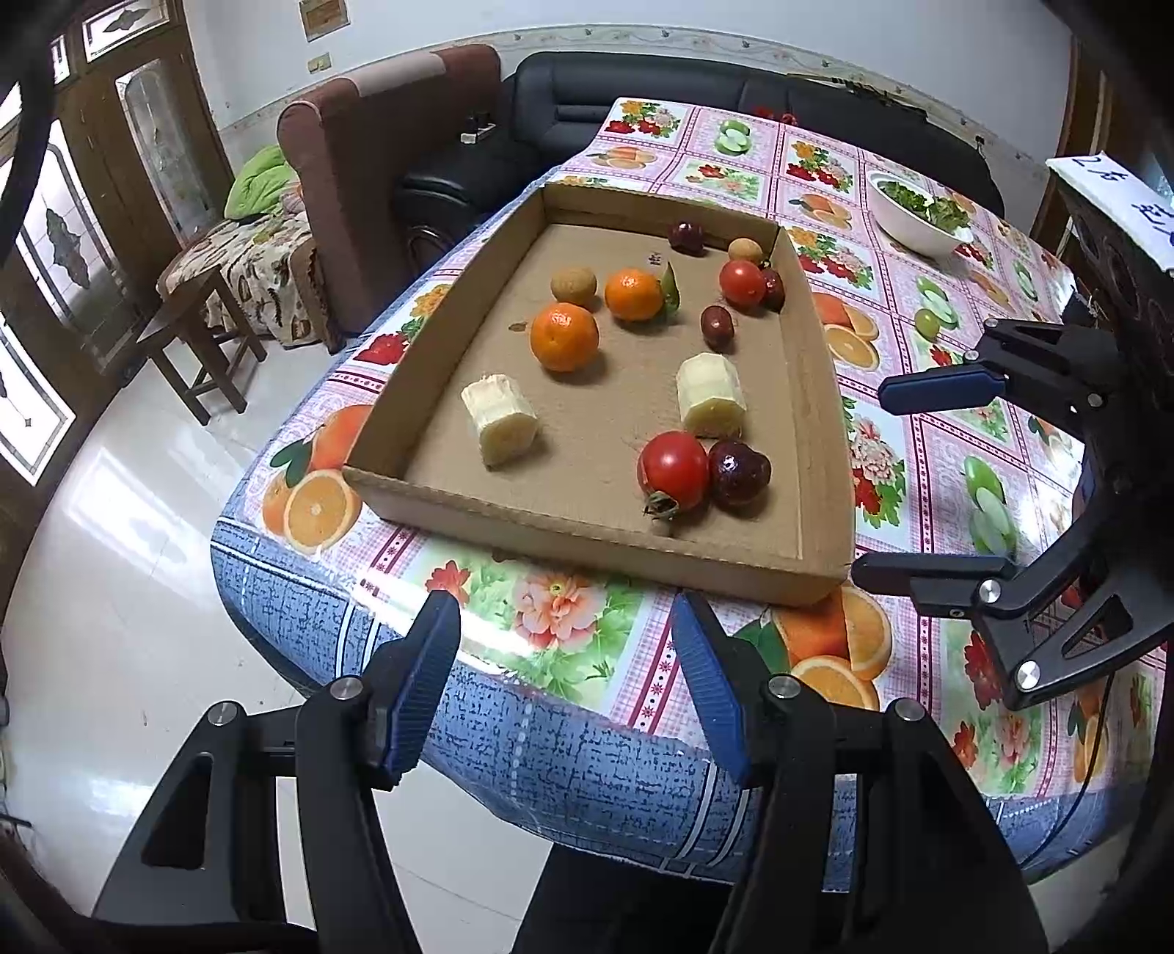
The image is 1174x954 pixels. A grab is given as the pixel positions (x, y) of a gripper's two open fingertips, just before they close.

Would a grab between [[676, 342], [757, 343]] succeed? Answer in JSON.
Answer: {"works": true}

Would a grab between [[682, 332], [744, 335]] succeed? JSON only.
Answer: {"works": true}

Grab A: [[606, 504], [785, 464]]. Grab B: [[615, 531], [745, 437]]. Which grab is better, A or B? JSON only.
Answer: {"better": "A", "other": "blocked"}

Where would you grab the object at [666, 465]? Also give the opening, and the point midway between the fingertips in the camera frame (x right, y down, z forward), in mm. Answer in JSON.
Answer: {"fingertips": [[619, 441], [781, 529]], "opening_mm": 83, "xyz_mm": [59, 1, 192]}

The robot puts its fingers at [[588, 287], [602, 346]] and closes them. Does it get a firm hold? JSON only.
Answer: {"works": false, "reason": "slips"}

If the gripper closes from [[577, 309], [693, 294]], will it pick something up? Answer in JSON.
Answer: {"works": true}

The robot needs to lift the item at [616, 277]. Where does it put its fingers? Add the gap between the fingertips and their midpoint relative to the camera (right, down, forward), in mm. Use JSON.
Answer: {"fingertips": [[591, 307], [692, 307]], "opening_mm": 64, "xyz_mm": [48, -107, 261]}

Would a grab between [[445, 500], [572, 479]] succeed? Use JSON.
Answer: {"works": false, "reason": "misses"}

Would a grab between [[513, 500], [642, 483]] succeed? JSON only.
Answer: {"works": false, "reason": "misses"}

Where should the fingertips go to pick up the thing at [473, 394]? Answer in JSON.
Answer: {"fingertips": [[453, 447], [553, 415]]}

